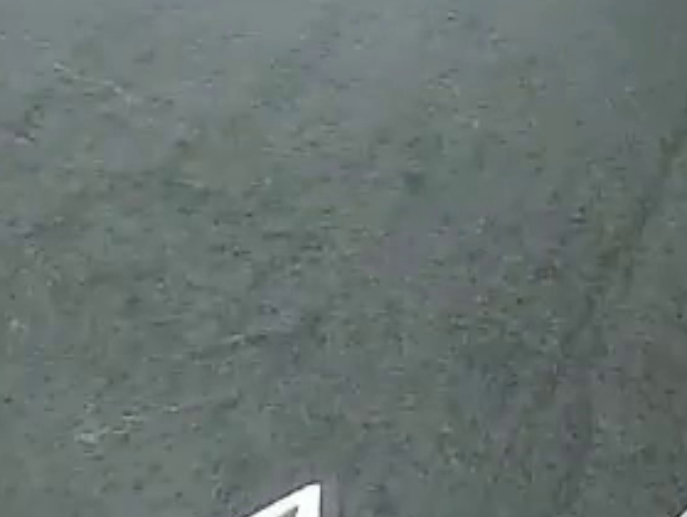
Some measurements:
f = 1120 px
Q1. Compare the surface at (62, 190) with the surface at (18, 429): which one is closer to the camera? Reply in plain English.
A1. Of the surface at (62, 190) and the surface at (18, 429), nearest the camera position is the surface at (18, 429).

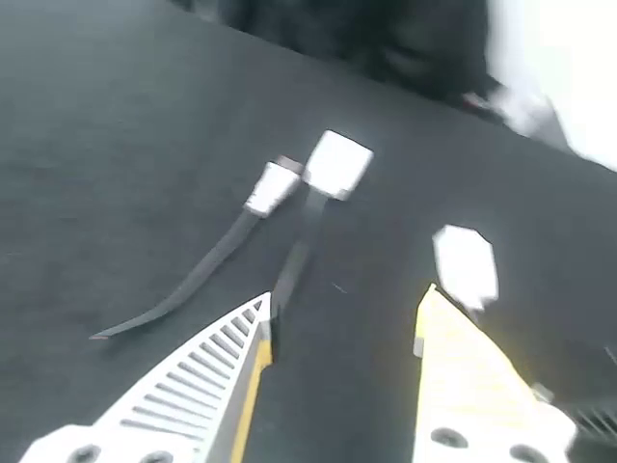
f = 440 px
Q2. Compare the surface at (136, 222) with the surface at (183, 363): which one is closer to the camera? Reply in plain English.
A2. Of the surface at (136, 222) and the surface at (183, 363), nearest the camera position is the surface at (183, 363).

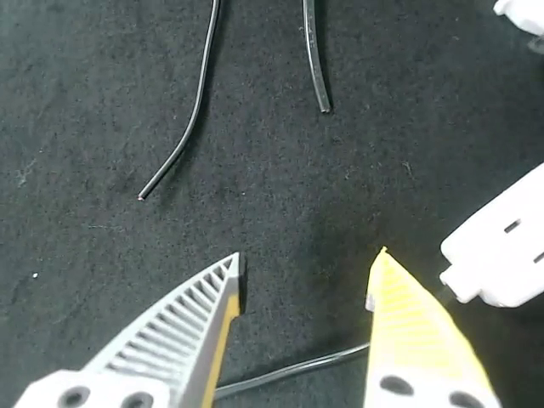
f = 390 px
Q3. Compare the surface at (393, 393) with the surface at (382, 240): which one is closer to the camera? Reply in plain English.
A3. Of the surface at (393, 393) and the surface at (382, 240), nearest the camera position is the surface at (393, 393).

